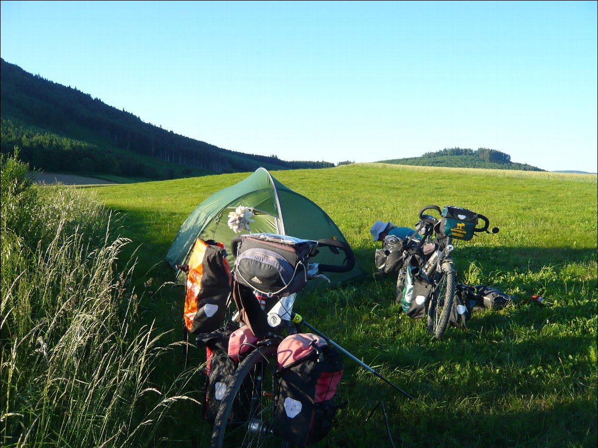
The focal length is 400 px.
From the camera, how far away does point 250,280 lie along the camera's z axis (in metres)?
2.54

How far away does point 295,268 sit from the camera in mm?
2527

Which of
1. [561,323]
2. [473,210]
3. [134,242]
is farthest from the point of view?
[473,210]

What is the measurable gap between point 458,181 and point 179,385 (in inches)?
1409

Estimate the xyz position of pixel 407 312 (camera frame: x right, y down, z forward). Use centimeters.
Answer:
(148, 121, 537)

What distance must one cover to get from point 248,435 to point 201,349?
5.78 ft

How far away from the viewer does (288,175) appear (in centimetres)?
3806

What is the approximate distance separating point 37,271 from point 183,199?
18.6m

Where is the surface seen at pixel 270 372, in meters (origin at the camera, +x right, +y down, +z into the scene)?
(-0.29, 1.47, 3.93)

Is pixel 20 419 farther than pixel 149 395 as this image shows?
No

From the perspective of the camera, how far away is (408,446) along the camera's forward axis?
318 cm

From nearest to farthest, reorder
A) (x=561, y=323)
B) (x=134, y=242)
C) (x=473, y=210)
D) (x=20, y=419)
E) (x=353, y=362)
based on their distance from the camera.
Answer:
(x=20, y=419)
(x=353, y=362)
(x=561, y=323)
(x=134, y=242)
(x=473, y=210)

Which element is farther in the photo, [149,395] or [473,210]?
[473,210]

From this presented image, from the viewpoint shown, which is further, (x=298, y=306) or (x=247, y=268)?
(x=298, y=306)

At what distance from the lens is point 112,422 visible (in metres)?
2.60

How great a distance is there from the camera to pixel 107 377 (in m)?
2.96

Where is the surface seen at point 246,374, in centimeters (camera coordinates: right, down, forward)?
(-32, 93, 245)

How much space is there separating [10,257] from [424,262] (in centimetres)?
528

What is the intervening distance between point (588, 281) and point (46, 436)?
853 cm

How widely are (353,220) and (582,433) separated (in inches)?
435

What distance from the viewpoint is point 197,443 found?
10.0ft

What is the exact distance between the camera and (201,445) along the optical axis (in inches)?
117

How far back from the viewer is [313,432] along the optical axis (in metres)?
2.42
